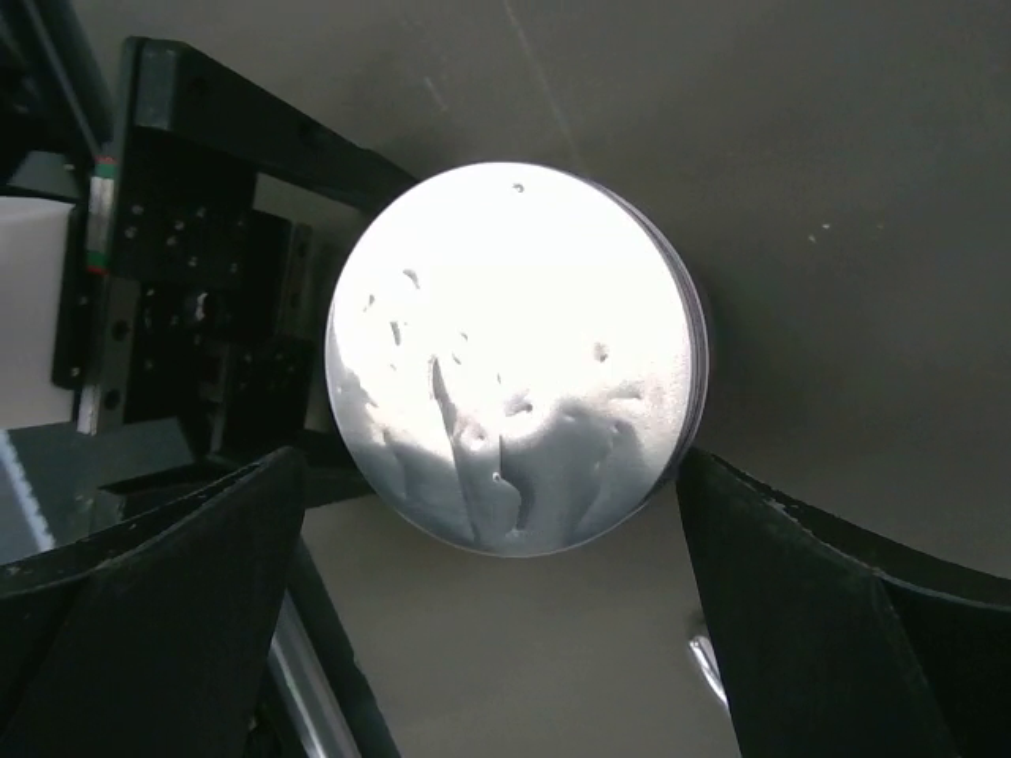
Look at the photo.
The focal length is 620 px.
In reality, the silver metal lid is 8.4 cm wide.
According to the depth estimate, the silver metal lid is 13.0 cm from the camera.
